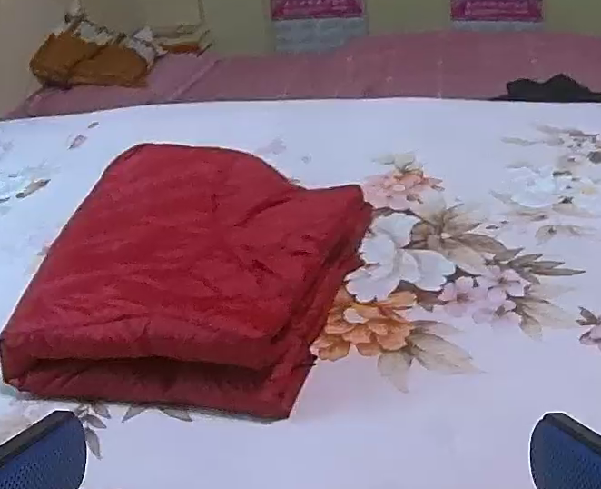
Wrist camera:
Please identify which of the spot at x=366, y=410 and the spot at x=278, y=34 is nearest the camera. The spot at x=366, y=410
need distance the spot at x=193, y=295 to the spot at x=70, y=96 Around 1774 millimetres
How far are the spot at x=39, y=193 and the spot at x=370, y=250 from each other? Around 428 millimetres
